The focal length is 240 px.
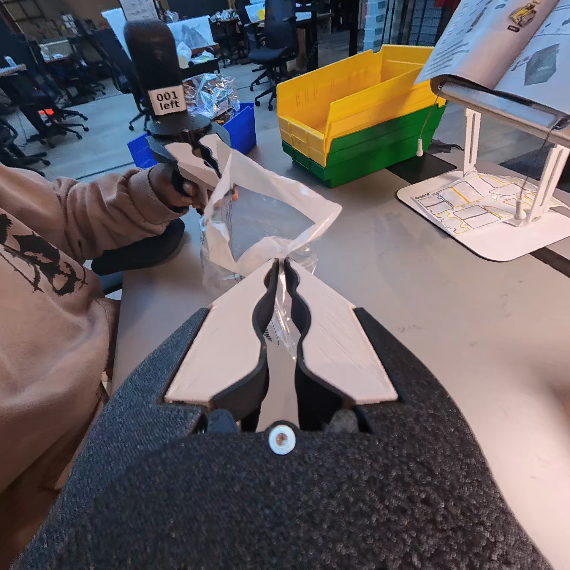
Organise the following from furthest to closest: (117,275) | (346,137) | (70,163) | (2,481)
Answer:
(70,163) → (117,275) → (346,137) → (2,481)

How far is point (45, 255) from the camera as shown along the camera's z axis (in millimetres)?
320

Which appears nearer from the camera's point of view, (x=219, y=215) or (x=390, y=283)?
(x=219, y=215)

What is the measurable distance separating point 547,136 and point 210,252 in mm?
353

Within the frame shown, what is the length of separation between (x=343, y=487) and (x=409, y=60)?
743mm

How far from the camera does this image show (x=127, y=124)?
12.366 ft

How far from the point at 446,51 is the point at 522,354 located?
1.358ft

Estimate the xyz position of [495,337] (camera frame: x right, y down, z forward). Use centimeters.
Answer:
(23.7, 5.9, 26.9)

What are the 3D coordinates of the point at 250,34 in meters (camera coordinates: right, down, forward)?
(-0.484, -3.530, 3.375)

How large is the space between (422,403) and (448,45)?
508mm

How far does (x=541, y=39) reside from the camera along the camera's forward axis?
0.24 meters

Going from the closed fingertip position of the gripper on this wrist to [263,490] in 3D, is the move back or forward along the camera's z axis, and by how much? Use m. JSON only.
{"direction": "back", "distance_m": 0.108}

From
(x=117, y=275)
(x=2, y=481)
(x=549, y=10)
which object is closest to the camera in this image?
(x=2, y=481)

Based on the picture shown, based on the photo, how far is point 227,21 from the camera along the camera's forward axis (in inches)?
193.86

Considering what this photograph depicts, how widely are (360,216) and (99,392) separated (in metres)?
0.47

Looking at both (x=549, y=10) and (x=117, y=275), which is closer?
(x=549, y=10)

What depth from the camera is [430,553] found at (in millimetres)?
38

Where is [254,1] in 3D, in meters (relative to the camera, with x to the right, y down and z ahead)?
(-0.522, -4.827, 4.065)

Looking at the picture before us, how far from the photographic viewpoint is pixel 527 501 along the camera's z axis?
185mm

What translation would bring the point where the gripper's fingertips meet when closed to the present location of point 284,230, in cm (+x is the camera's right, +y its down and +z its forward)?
(0.0, -2.2, 0.9)

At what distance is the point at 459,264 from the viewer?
0.34 metres

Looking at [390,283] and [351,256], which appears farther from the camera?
[351,256]

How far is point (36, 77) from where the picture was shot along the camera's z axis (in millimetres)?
3326

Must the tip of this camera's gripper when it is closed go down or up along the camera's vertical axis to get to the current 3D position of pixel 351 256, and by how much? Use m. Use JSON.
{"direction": "up", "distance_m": 0.031}

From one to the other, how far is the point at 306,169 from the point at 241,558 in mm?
642

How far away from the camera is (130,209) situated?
378mm

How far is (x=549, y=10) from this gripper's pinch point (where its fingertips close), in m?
0.39
